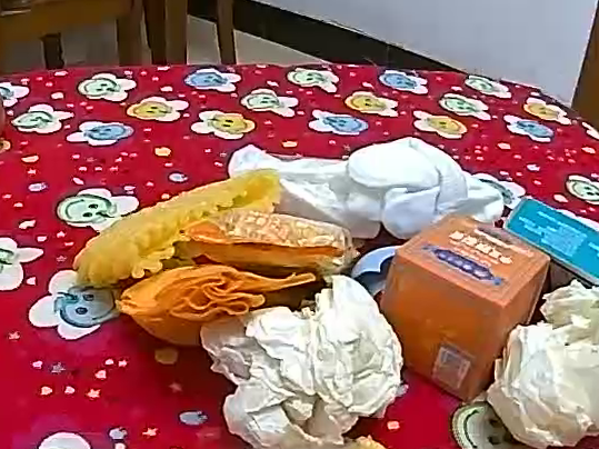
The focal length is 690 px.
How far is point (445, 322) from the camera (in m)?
0.223
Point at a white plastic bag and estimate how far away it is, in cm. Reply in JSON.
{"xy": [592, 358], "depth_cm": 19.2}
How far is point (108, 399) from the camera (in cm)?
23.2
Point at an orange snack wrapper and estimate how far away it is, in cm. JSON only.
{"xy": [235, 238], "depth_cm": 21.0}
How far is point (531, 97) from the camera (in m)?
0.479
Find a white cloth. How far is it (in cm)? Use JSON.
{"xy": [407, 182], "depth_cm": 28.4}
